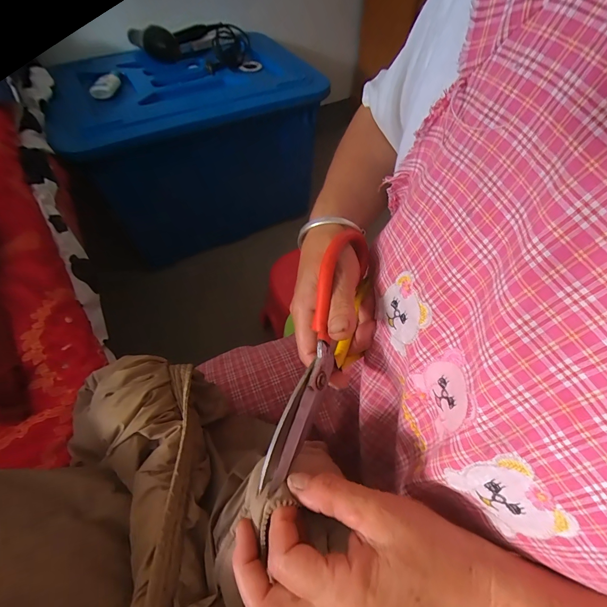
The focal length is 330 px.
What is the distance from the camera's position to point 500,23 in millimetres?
174

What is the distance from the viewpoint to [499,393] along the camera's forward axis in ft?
0.552

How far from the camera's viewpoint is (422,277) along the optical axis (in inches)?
8.75

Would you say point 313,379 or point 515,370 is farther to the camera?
point 313,379

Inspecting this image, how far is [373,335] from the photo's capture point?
0.282 metres

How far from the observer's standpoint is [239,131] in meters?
0.904

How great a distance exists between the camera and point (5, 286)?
0.425 metres

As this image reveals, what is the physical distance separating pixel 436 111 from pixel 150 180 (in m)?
0.935

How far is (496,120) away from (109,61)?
1.174 metres

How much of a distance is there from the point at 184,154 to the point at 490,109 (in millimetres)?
885

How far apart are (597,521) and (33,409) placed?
1.598 feet

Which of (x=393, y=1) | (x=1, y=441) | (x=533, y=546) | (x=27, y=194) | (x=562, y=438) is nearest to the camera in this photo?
(x=562, y=438)

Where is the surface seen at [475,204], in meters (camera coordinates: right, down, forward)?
(0.100, -0.057, 0.191)

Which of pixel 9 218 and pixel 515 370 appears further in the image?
pixel 9 218

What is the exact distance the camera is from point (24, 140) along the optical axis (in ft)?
2.166

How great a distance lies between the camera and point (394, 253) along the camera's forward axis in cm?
25.0

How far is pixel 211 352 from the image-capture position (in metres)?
1.257

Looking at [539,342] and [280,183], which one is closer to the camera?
[539,342]

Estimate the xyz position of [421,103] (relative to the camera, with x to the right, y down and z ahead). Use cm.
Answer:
(8.6, -14.6, 23.9)

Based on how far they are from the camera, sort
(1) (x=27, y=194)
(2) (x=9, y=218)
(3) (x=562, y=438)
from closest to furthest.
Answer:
1. (3) (x=562, y=438)
2. (2) (x=9, y=218)
3. (1) (x=27, y=194)

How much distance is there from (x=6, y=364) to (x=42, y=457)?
126mm

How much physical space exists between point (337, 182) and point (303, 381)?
0.665 feet

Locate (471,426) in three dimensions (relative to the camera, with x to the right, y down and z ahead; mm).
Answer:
(92, 68, 181)
